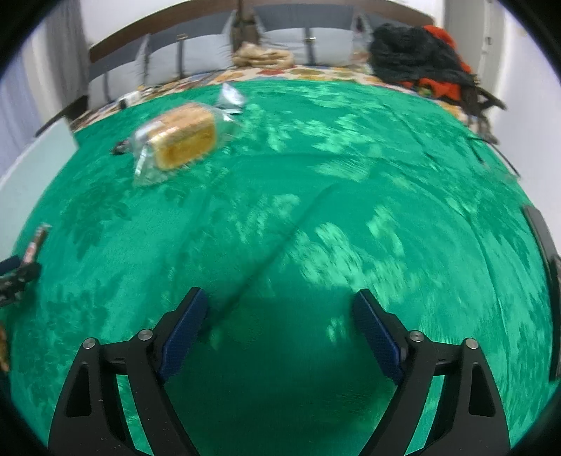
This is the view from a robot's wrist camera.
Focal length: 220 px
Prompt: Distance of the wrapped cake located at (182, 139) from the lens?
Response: Roughly 185 mm.

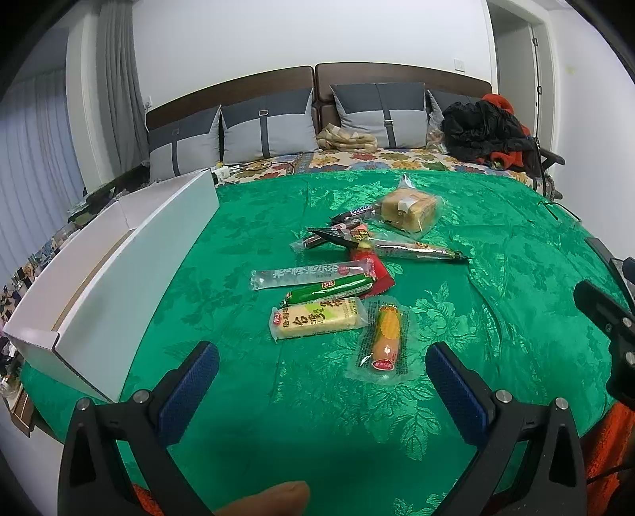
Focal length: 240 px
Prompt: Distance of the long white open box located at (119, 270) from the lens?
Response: Roughly 212 mm.

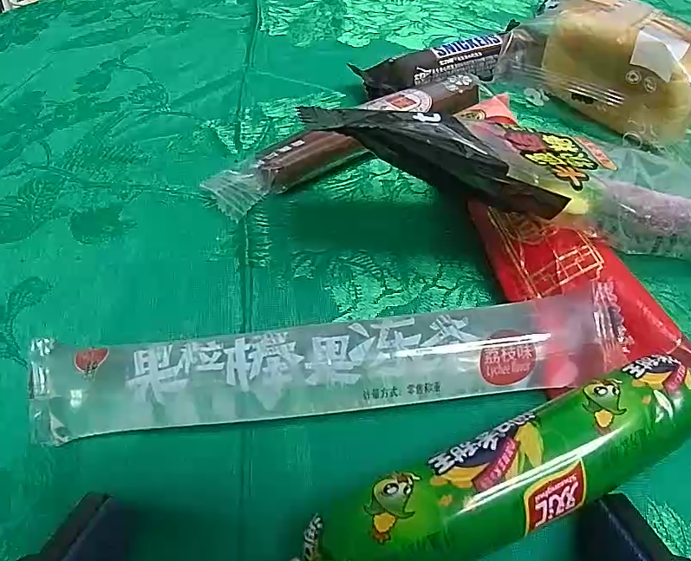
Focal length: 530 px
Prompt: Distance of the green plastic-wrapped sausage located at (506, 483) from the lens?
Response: Roughly 93 mm.

